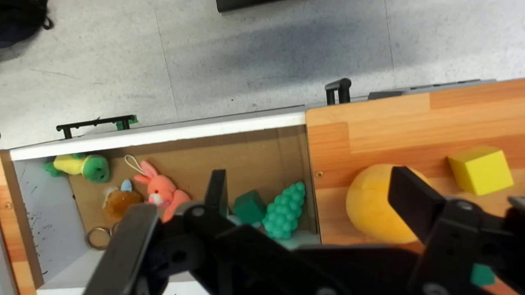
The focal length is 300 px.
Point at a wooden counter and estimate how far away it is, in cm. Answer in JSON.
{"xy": [377, 131], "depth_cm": 26.8}
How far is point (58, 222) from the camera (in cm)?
38.9
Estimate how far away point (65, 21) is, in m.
0.864
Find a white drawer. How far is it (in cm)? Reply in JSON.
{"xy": [163, 137], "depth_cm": 31.1}
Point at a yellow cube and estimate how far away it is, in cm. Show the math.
Location: (482, 171)
Edge pixels: (473, 148), (488, 193)
Size in the image = sqrt((488 - 473)^2 + (193 - 148)^2) = 47 px
Real size ≈ 3.8 cm
Depth = focal length * real size / size in the image = 300 * 3.8 / 47 = 24.3 cm
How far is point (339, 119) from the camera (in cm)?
27.1
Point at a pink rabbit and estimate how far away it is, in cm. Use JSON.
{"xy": [162, 190], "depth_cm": 37.7}
